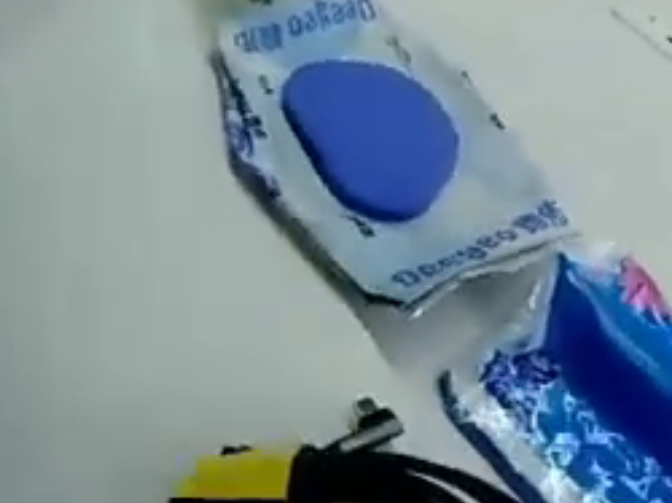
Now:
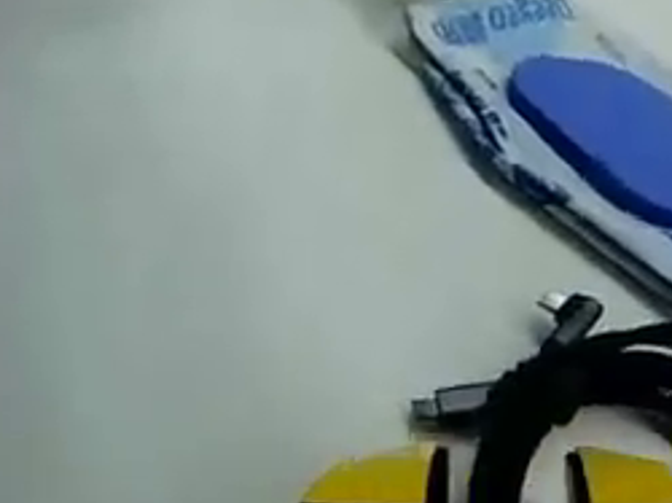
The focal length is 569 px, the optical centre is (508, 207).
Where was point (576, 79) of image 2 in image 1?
[346, 81]
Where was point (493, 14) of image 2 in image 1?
[291, 22]
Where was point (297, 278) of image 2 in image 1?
[77, 250]
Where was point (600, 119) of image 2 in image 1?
[348, 120]
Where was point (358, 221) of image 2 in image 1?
[127, 209]
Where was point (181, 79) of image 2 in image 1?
[44, 90]
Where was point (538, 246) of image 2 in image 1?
[252, 232]
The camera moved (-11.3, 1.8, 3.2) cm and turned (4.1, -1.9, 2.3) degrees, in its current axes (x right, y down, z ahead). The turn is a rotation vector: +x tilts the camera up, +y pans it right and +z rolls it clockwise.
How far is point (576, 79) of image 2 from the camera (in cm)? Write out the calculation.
Match in image 1: (346, 81)
Lens distortion: too large to triangulate
Depth ≈ 26.6 cm
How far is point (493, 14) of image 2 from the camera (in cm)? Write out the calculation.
Match in image 1: (291, 22)
Lens distortion: too large to triangulate
Depth ≈ 28.5 cm
